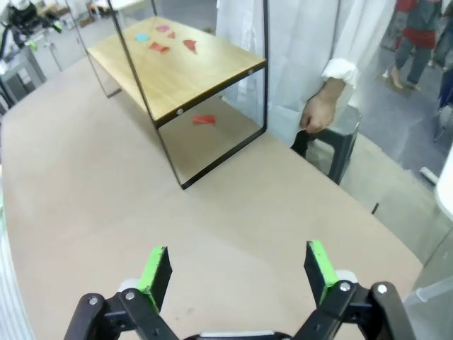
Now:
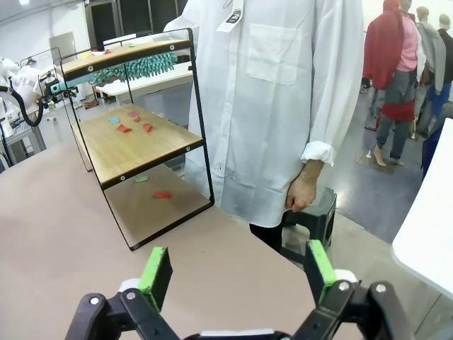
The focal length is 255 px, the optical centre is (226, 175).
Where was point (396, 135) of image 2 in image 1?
[415, 60]
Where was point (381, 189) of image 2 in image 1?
[398, 111]
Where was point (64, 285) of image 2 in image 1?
[110, 239]
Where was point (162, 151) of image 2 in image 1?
[221, 76]
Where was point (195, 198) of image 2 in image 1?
[245, 124]
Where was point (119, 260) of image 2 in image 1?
[170, 201]
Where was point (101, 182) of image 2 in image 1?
[155, 119]
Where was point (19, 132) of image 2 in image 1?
[14, 66]
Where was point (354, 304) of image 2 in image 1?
on the gripper
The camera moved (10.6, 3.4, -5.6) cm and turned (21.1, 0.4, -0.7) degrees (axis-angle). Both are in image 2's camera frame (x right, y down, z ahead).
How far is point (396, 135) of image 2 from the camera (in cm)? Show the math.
Match in image 1: (415, 60)
Lens distortion: too large to triangulate
Depth by eye: about 193.4 cm
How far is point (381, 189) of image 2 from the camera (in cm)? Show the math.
Match in image 1: (398, 111)
Lens distortion: too large to triangulate
Depth by eye: about 180.7 cm
